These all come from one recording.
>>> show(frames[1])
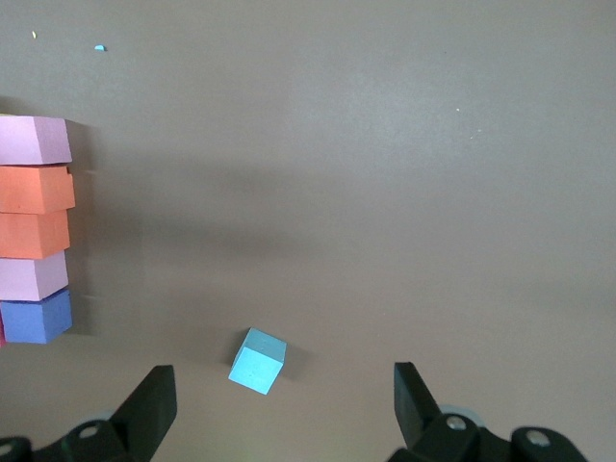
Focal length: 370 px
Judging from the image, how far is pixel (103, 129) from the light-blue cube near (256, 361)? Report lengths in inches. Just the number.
15.3
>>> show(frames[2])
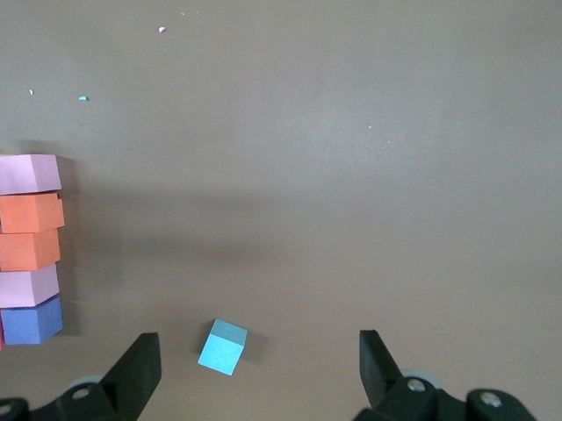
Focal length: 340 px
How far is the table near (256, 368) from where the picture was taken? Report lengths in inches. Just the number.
24.8
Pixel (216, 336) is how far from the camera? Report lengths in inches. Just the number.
22.2
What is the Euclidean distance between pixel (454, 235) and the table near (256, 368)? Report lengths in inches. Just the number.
17.0
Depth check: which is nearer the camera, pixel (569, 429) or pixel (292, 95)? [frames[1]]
pixel (292, 95)
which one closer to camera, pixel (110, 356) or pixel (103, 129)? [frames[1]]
pixel (103, 129)
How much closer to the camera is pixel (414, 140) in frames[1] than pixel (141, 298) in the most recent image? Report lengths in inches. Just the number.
4.2
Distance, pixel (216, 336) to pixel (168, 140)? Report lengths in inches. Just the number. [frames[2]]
13.3
